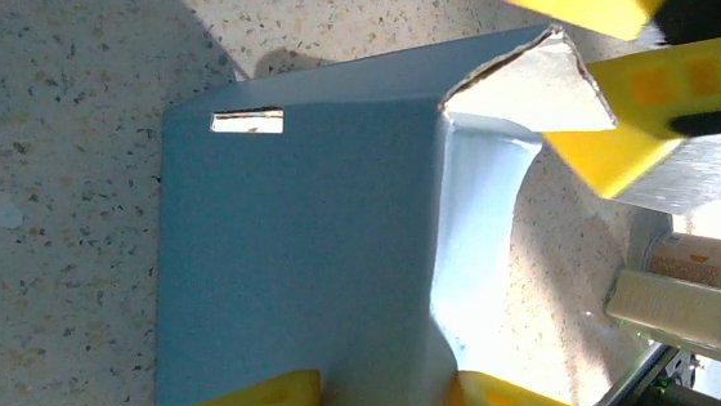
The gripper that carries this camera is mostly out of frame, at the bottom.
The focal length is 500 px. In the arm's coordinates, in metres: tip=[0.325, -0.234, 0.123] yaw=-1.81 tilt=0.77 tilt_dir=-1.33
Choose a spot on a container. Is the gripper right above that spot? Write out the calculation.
Container: at (719, 263)
Going straight down, the gripper lands at: (383, 398)
Error right in the picture ≈ 0.388 m
Error up in the picture ≈ -0.046 m (as if seen from straight overhead; perspective puts the point's pixel above the landing spot)
Picture right, in the arm's axes = (cos(yaw), sin(yaw)) = (cos(-1.81), sin(-1.81)) = (-0.237, -0.972)
Picture up, in the arm's axes = (-sin(yaw), cos(yaw)) = (0.972, -0.237)
Move = error right × picture right + error up × picture up = 0.388 × (-0.237, -0.972) + (-0.046) × (0.972, -0.237) = (-0.137, -0.366) m
New position = tip + move = (0.325, -0.234) + (-0.137, -0.366) = (0.188, -0.600) m
Distance to move = √((-0.137)² + (-0.366)²) = 0.391 m
Lined up (within 0.02 m)? 0.391 ≥ 0.02, so no
